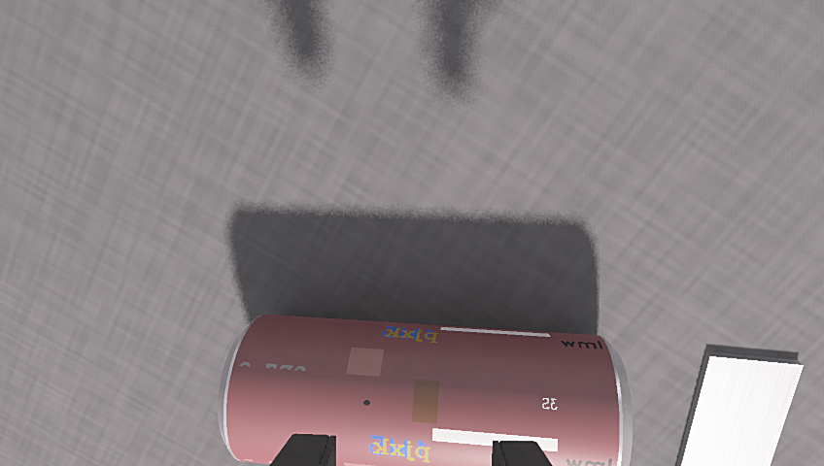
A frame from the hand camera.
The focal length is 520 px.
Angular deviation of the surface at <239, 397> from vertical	64 deg
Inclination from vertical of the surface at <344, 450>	84 deg
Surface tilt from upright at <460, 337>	0 deg
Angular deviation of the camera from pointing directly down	20 deg
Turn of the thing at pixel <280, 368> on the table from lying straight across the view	0 deg
